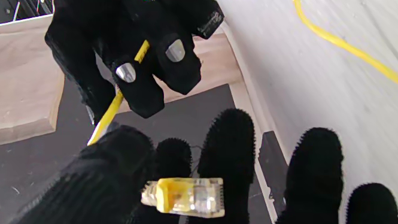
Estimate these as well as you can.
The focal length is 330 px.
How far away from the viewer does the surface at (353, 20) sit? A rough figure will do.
About 11in.

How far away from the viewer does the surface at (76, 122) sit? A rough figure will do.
About 32in.

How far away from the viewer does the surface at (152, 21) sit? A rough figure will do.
About 8in.

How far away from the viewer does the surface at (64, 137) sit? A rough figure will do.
About 30in.

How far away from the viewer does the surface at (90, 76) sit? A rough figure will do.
About 8in.

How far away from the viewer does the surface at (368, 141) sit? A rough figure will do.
About 12in.

